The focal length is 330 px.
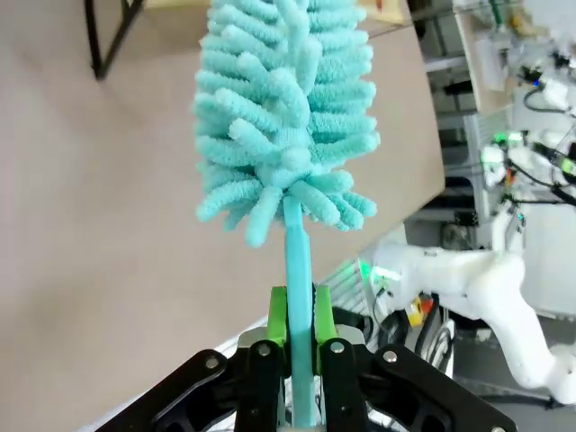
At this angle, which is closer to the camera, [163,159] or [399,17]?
[163,159]

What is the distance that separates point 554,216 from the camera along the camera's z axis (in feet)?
8.068

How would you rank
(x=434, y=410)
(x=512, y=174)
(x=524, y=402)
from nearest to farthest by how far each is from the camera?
(x=434, y=410), (x=524, y=402), (x=512, y=174)

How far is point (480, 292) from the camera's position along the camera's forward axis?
60.9cm

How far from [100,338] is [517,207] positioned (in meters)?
2.510

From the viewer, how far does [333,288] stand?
782 mm

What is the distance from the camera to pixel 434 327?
3.204 feet

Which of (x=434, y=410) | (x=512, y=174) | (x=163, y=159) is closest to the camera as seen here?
(x=434, y=410)

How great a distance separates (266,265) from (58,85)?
36.8 centimetres

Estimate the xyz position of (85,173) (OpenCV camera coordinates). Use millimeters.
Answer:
(-223, -52, 307)

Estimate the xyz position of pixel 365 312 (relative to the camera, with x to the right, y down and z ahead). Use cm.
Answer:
(21.2, 25.3, 85.8)

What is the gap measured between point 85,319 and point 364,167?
0.531 metres

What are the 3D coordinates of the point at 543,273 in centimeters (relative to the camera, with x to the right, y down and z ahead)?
(273.8, 56.3, 272.8)

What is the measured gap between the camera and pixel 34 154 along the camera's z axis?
0.266 metres

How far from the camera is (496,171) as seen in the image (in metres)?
1.557

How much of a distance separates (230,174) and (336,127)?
0.043 metres

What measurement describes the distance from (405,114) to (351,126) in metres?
0.680

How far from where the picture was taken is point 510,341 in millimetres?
589

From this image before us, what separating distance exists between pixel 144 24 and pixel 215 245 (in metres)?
0.303

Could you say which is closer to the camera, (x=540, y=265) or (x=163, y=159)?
(x=163, y=159)

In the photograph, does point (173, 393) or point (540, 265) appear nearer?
point (173, 393)

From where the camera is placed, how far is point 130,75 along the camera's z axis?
1.074ft

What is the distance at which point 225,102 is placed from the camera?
0.102m
